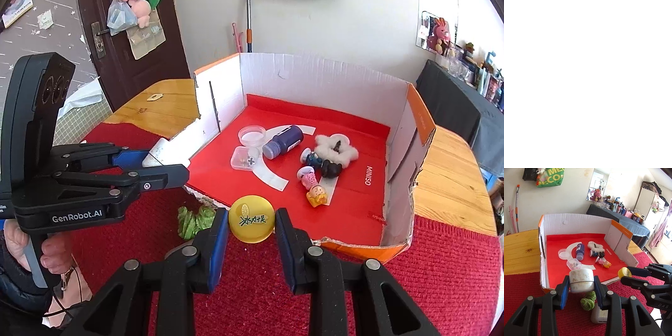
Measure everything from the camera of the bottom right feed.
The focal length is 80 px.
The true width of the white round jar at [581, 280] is 3.2 centimeters.
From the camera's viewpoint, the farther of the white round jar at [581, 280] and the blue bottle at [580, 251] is the blue bottle.
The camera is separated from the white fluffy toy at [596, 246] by 29.6 centimeters.
